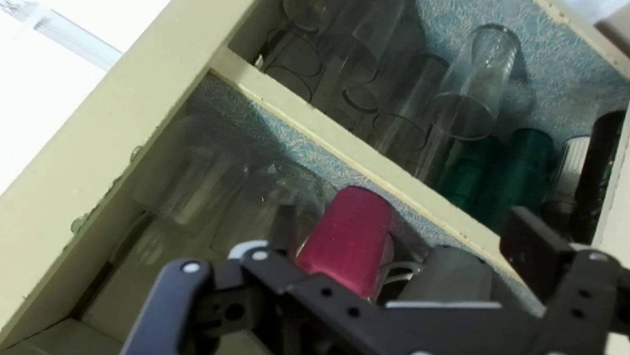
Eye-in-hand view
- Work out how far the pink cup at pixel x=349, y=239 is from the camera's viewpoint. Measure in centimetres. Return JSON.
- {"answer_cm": 32.4}
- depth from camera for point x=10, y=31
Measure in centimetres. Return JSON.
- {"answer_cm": 52.3}
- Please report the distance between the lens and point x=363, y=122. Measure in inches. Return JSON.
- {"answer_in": 23.2}
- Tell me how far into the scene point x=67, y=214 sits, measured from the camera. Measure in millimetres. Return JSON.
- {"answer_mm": 229}
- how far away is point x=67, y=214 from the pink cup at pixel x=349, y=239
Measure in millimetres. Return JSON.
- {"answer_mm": 202}
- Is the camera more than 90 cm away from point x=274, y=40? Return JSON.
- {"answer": false}
